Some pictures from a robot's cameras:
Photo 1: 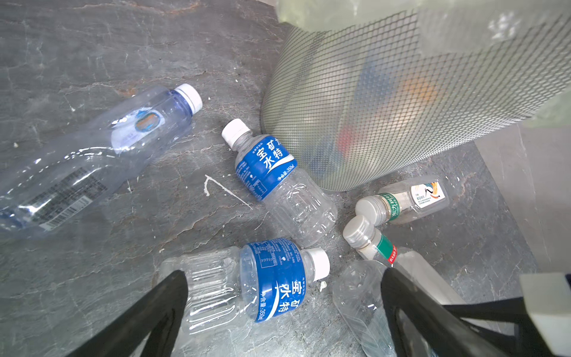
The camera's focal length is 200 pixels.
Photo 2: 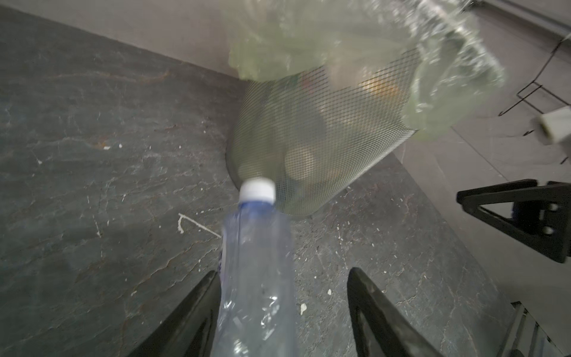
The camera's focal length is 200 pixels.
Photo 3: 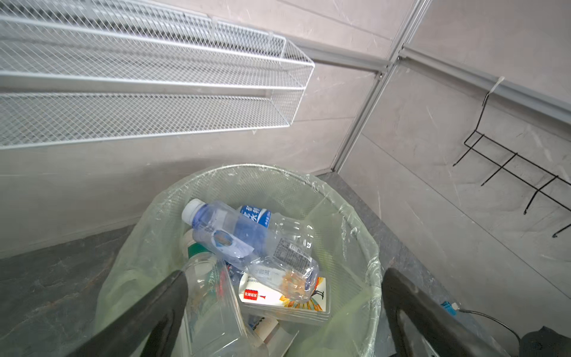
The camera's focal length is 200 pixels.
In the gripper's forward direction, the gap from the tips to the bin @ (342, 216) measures 17 centimetres.
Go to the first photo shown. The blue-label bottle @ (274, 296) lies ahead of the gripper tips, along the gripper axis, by 5 centimetres.
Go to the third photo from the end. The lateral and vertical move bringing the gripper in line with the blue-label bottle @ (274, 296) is 1 centimetre to the left and 8 centimetres down.
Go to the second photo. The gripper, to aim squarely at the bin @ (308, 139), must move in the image up.
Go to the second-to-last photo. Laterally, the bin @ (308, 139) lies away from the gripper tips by 3 centimetres to the right.
